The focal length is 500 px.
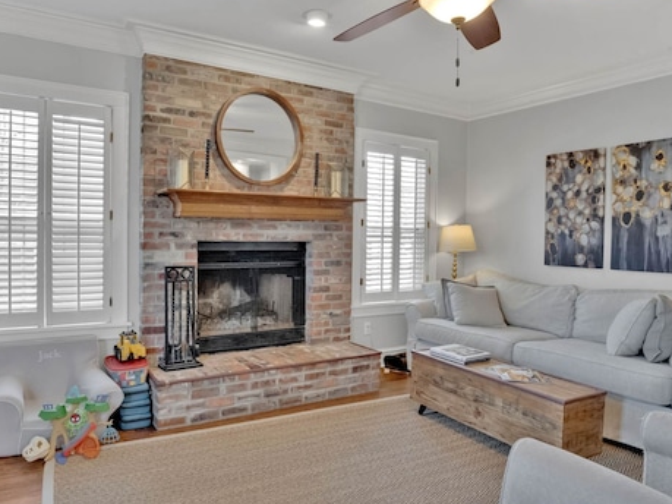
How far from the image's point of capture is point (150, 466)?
2.71 m

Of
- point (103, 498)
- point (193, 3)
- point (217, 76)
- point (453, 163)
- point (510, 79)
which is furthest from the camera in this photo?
point (453, 163)

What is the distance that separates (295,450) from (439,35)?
297 centimetres

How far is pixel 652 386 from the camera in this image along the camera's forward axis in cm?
317

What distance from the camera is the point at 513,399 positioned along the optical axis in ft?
10.1

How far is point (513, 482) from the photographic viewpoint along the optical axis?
1700 millimetres

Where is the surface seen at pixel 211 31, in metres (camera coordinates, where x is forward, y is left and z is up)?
(3.51, 0.90, 1.58)

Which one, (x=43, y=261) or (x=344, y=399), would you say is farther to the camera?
(x=344, y=399)

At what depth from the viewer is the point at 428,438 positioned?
10.8ft

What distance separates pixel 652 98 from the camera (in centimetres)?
427

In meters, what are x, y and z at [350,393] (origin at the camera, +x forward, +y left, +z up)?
(4.08, -0.11, -1.14)

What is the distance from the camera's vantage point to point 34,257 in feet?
10.5

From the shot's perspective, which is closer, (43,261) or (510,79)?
(43,261)

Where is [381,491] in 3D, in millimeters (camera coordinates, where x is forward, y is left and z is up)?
(2608, -225, -1231)

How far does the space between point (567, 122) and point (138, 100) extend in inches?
150

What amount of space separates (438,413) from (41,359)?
281 cm

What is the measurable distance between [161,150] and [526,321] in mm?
3402

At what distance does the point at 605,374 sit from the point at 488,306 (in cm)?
126

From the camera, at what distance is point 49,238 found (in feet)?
10.7

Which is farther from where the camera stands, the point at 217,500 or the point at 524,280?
the point at 524,280

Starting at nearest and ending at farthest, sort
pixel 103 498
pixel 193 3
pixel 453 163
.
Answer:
pixel 103 498, pixel 193 3, pixel 453 163

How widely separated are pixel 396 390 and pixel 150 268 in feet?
7.38

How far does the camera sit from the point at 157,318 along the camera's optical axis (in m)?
3.65
